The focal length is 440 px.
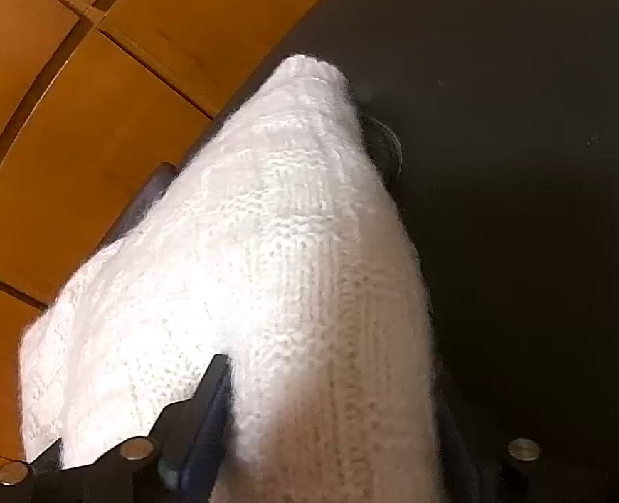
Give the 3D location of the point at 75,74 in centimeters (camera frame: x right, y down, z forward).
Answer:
(-31.6, -23.5, 49.3)

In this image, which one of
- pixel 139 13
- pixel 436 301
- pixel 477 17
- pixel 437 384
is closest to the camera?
pixel 437 384

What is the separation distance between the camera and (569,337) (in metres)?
0.111

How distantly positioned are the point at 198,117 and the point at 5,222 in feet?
1.095

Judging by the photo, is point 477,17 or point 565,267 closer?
point 565,267

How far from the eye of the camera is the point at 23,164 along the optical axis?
1.681ft

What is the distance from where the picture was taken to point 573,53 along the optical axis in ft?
0.498

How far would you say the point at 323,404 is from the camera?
0.088 metres

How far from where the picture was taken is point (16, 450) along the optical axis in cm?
68.8

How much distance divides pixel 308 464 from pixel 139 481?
3.4 cm

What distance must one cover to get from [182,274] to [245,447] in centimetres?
6.5

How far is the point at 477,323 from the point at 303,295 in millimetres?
65

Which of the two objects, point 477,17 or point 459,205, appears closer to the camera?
point 459,205

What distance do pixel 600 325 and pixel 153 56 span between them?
0.597 metres

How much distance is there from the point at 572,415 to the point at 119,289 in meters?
0.163

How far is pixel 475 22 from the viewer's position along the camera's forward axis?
0.206 metres

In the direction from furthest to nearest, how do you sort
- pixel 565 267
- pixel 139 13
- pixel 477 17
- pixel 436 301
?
pixel 139 13 > pixel 477 17 > pixel 436 301 > pixel 565 267

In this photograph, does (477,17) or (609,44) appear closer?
(609,44)

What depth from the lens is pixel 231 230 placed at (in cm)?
13.3

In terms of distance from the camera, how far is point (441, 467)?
0.083 metres

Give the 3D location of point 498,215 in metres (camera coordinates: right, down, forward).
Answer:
(0.068, -0.013, 0.147)

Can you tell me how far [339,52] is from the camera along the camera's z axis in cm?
29.2

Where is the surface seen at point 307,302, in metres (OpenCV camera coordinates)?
(-0.001, 0.012, 0.103)
